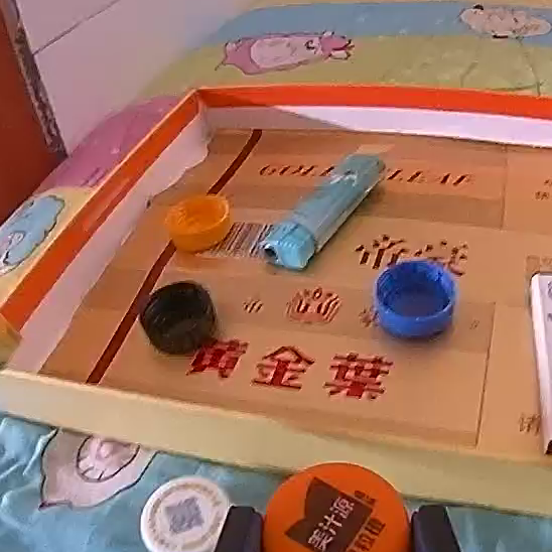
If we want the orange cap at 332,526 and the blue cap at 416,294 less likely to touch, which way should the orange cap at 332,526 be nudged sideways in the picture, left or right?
left
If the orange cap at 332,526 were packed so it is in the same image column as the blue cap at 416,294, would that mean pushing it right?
yes
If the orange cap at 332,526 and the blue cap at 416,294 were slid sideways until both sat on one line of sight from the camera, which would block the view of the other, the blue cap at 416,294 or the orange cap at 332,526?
the orange cap
